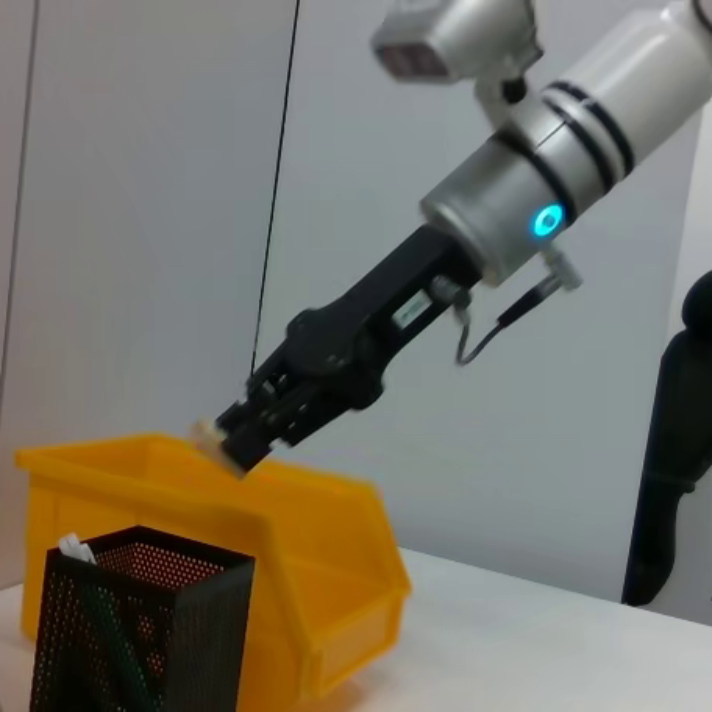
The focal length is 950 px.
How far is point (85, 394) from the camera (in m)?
0.741
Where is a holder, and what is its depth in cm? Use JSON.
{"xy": [144, 640], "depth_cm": 40.9}
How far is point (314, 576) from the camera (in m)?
0.633
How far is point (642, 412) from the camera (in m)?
0.908
